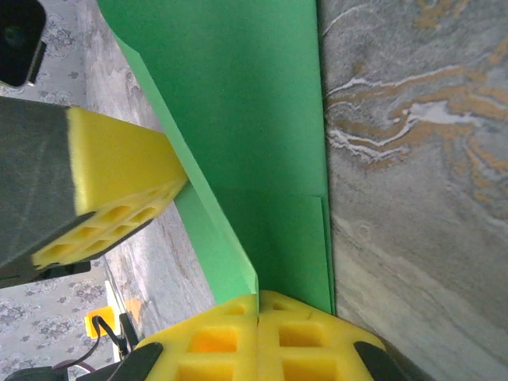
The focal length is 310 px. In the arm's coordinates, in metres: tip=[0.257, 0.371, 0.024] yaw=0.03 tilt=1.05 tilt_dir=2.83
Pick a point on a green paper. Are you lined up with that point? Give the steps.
Green paper: pixel (232, 65)
Spot straight below the gripper: (281, 300)
Gap right in the picture ≈ -0.002 m
Gap up in the picture ≈ 0.069 m
Picture right, in the arm's axes = (cos(yaw), sin(yaw)) = (cos(0.03), sin(0.03)) = (1.000, 0.030)
Picture up, in the arm's axes = (-sin(yaw), cos(yaw)) = (-0.030, 1.000)
Move = gap right × picture right + gap up × picture up = -0.002 × (1.000, 0.030) + 0.069 × (-0.030, 1.000) = (-0.004, 0.069) m
Goal = tip + move = (0.257, 0.371) + (-0.004, 0.069) = (0.253, 0.440) m
Length of the move = √((-0.004)² + 0.069²) = 0.069 m
Lined up (within 0.02 m)? 0.069 ≥ 0.02, so no
